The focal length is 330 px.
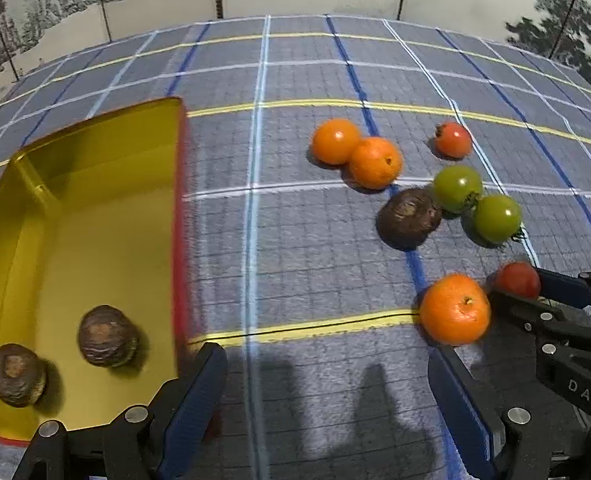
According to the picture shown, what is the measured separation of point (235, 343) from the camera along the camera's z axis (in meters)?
0.17

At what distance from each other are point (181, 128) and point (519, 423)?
0.760 ft

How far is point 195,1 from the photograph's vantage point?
28.22 inches

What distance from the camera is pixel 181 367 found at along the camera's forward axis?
0.12 m

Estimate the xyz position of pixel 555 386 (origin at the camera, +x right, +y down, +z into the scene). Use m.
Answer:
(0.111, 0.062, 0.099)

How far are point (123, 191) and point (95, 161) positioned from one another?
5.8 cm

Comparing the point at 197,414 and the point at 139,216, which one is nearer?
the point at 197,414

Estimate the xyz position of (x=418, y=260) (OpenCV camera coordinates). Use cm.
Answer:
(7.9, 1.3, 20.1)

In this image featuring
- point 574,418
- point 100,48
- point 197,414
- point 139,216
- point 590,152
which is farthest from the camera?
point 100,48

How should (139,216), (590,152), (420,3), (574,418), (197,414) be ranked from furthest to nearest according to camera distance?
(420,3)
(590,152)
(139,216)
(574,418)
(197,414)

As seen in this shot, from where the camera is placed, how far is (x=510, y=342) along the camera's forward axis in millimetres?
166

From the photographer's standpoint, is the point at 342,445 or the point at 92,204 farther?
the point at 92,204

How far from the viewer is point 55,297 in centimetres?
18.5

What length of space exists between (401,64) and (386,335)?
359mm

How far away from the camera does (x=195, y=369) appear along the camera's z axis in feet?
0.30

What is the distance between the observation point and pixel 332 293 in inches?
7.41

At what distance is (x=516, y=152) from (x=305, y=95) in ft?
0.74

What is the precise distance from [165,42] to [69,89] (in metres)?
0.17

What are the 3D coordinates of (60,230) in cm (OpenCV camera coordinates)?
(-19.2, -1.1, 21.8)

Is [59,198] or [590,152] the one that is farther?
[590,152]

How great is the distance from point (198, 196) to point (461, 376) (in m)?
0.21

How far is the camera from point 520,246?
20.8 centimetres

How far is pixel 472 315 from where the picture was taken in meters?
0.15
